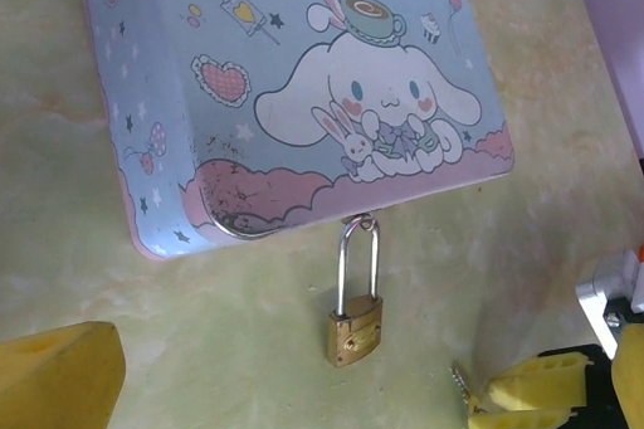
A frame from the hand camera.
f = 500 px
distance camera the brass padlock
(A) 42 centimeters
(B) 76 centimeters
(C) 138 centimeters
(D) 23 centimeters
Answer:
D
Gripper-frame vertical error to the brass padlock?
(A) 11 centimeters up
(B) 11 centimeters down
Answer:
B
